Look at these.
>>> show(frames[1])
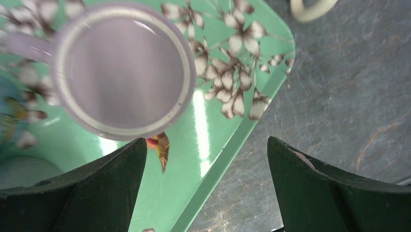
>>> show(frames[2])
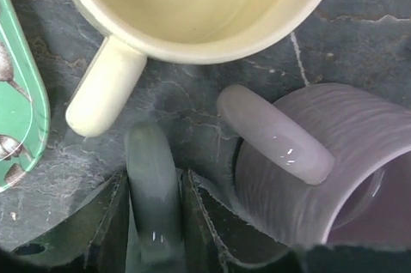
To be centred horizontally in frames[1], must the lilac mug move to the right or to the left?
right
